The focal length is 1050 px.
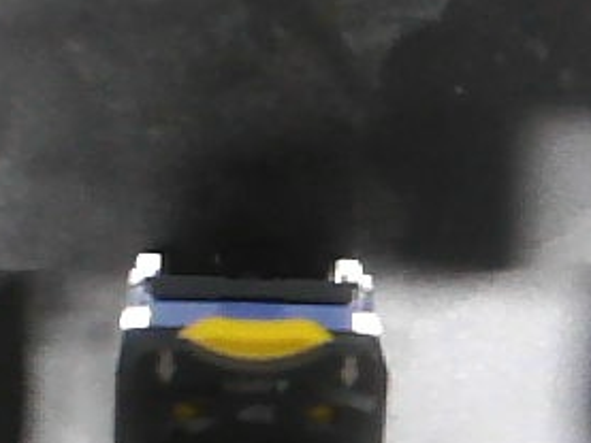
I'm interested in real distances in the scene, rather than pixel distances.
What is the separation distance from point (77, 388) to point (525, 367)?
62mm

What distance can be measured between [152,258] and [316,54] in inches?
1.38

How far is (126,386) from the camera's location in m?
0.115

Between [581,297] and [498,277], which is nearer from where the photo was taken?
[581,297]

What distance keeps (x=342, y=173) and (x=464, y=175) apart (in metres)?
0.016

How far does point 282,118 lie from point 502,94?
0.029 metres

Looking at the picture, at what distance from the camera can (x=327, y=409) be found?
0.366 feet

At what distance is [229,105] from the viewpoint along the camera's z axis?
13.8 centimetres

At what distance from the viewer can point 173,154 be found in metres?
0.139

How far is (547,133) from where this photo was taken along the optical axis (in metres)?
0.141

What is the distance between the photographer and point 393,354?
0.490 ft

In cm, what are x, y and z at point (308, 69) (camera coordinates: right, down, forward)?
(0.2, -2.0, 13.7)

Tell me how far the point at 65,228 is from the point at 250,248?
0.081 ft

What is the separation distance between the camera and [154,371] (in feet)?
0.371

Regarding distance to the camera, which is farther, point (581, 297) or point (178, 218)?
point (178, 218)

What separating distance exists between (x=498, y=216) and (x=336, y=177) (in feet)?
0.075

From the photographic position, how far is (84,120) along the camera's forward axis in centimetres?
13.8

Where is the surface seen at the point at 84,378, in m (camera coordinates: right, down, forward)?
(-0.028, 0.021, 0.147)

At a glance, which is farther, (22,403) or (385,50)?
(385,50)

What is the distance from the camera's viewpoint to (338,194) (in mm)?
142

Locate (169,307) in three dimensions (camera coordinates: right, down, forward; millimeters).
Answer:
(-14, 9, 119)
